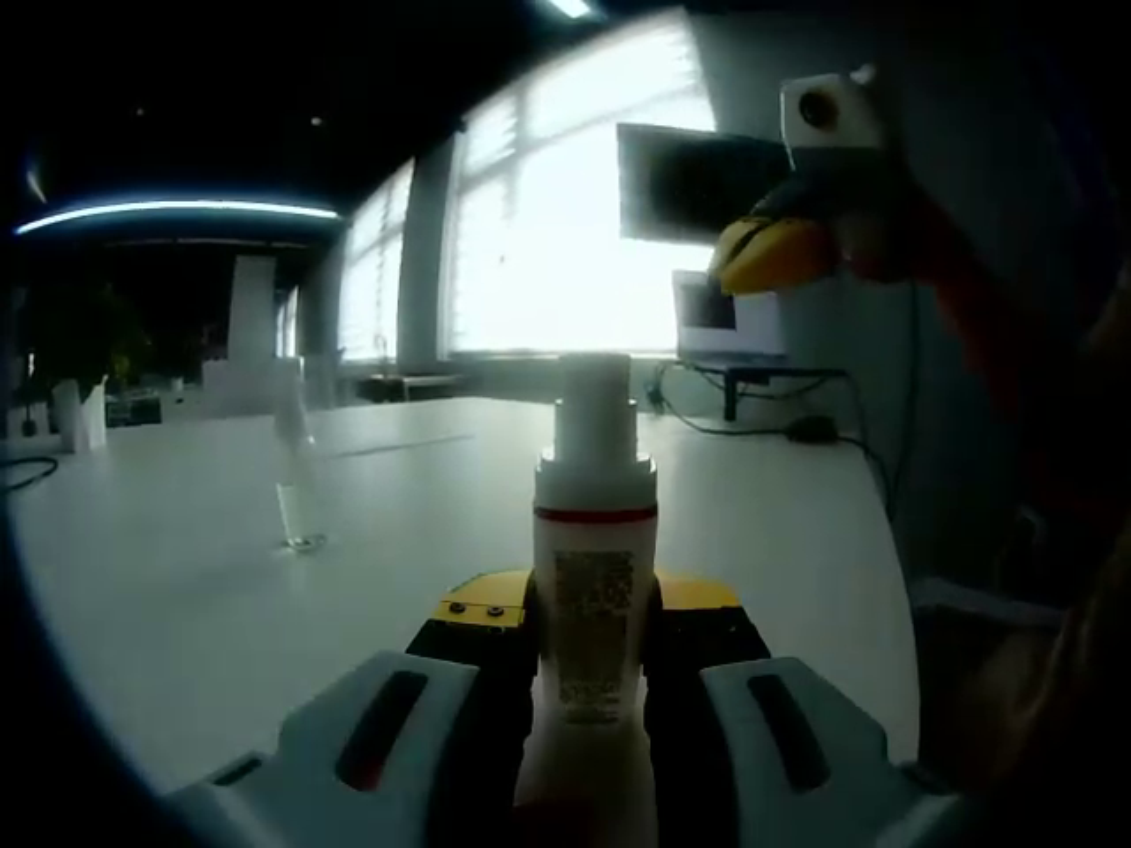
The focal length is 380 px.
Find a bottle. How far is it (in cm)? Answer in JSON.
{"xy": [594, 484], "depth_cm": 7.7}
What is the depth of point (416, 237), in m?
2.44
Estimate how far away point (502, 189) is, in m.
1.88
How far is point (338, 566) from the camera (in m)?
0.17
